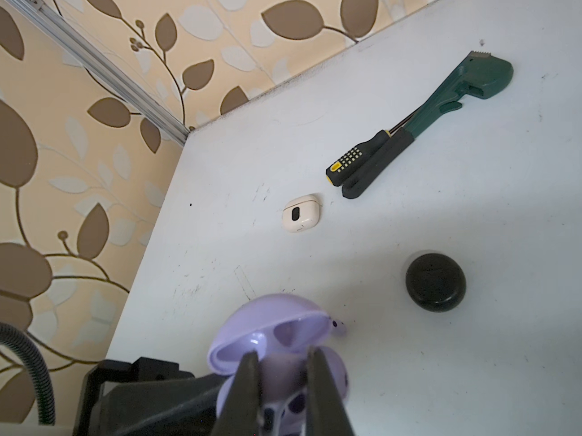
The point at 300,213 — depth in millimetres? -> 398
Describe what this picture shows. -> A black gripper is at an open light purple case on a white surface, with a small off-white item, a black rounded object and a green and black tool nearby, beside leaf-patterned wallpaper.
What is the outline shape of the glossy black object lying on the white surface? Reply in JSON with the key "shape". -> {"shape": "round"}
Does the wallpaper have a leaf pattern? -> Yes, it does.
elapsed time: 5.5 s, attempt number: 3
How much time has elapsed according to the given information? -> The elapsed time is 5.5 s.
